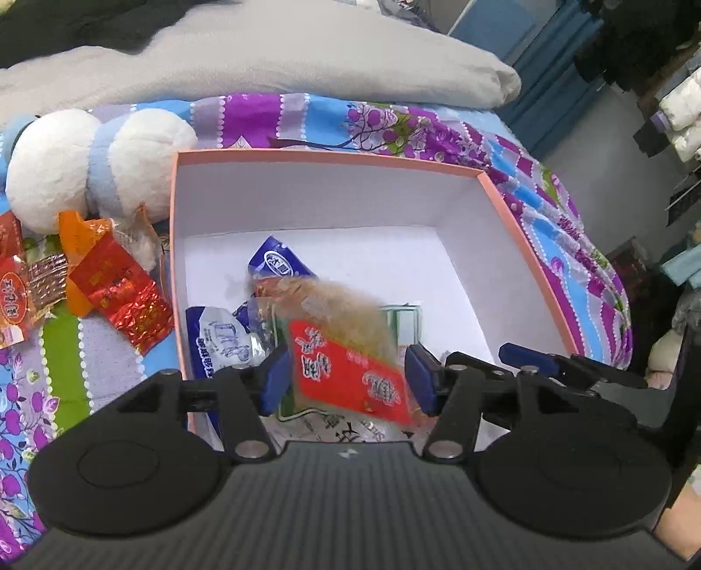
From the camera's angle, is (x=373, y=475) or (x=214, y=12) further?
(x=214, y=12)

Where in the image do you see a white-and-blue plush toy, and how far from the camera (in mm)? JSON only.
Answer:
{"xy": [88, 176], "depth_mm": 220}

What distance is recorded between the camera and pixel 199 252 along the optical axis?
309mm

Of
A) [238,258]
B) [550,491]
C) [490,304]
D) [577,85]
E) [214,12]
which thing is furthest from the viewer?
[577,85]

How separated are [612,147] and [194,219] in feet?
7.876

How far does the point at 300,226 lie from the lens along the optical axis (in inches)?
14.13

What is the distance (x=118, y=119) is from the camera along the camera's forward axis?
0.756 ft

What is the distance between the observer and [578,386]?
0.644ft

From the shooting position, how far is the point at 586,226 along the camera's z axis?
185.8 centimetres

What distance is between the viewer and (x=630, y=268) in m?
1.229

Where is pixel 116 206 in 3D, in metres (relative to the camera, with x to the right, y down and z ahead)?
(-0.214, -0.064, 0.240)

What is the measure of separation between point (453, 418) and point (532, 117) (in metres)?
2.490

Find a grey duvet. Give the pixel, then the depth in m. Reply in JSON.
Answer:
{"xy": [263, 57], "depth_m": 0.412}

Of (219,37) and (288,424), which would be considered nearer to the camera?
(288,424)

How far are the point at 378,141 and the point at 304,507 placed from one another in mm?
500

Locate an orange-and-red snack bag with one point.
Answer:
(346, 351)

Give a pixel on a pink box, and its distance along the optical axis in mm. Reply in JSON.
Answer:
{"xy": [514, 230], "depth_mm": 338}

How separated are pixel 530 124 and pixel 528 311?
2220mm

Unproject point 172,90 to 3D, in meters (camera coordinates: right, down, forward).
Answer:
(-0.237, -0.247, 0.339)

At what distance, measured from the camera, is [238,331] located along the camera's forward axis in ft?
0.879

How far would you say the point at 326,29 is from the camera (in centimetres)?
53.7
